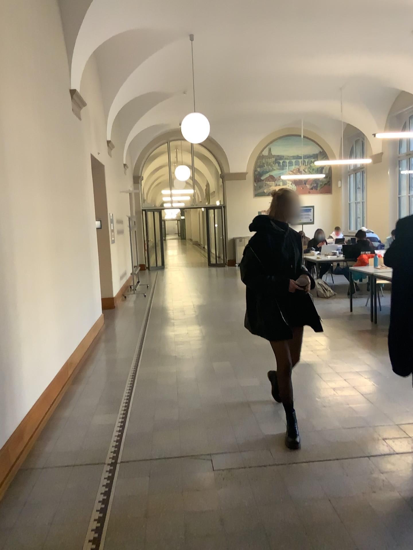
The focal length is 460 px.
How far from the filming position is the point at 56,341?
4.23m

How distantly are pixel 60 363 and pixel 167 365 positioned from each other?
112 centimetres

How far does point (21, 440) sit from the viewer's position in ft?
9.67

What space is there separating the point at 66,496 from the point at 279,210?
7.52ft

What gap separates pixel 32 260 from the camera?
357 centimetres

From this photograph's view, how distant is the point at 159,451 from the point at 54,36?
4.05m

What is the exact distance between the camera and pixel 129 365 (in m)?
4.95

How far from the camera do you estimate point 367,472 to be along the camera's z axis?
9.01ft

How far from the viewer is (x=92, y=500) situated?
258 centimetres

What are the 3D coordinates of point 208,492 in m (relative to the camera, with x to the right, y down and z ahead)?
(0.02, 1.28, 2.62)

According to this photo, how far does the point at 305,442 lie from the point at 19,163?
286cm

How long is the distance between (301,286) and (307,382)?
1.31 meters

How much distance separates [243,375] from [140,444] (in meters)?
1.57

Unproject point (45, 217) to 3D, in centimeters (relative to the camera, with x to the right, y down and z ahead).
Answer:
(-142, -46, 405)

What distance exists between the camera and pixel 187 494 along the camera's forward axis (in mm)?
2605

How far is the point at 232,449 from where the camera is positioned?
3.09 meters

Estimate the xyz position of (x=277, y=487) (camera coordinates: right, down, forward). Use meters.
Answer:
(0.41, 1.26, 2.64)

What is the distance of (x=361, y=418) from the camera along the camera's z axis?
346 cm
